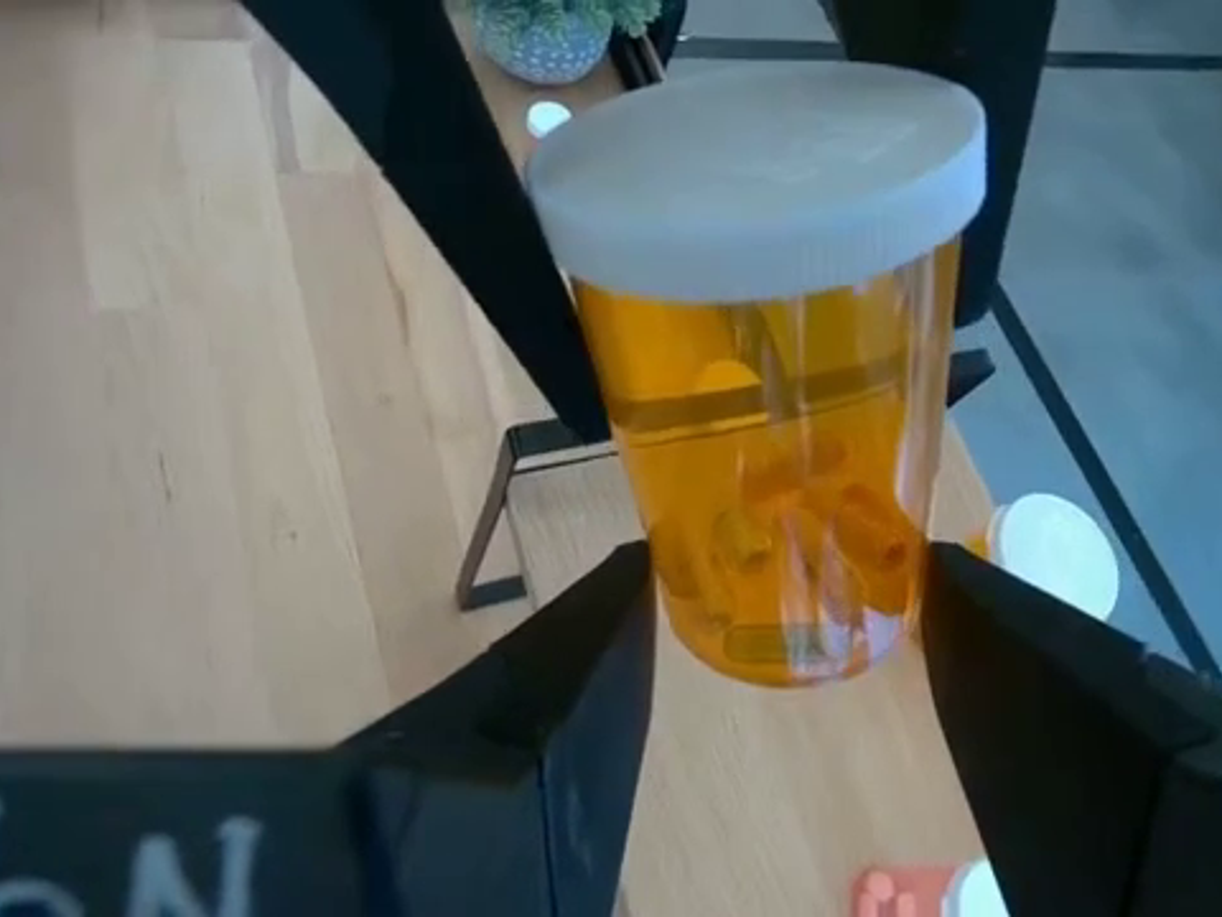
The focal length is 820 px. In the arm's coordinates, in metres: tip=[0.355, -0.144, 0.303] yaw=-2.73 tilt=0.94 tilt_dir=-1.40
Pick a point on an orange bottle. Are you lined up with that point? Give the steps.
Orange bottle: pixel (772, 436)
Spot straight below the gripper: (784, 596)
Gap right in the picture ≈ -0.014 m
Gap up in the picture ≈ 0.005 m
Picture right, in the arm's axes = (cos(yaw), sin(yaw)) = (cos(-2.73), sin(-2.73)) = (-0.916, -0.400)
Picture up, in the arm's axes = (-sin(yaw), cos(yaw)) = (0.400, -0.916)
Move = gap right × picture right + gap up × picture up = -0.014 × (-0.916, -0.400) + 0.005 × (0.400, -0.916) = (0.015, 0.001) m
Goal = tip + move = (0.355, -0.144) + (0.015, 0.001) = (0.370, -0.143) m
Distance to move = √(0.015² + 0.001²) = 0.015 m
Lined up (within 0.02 m)? 0.015 < 0.02, so yes
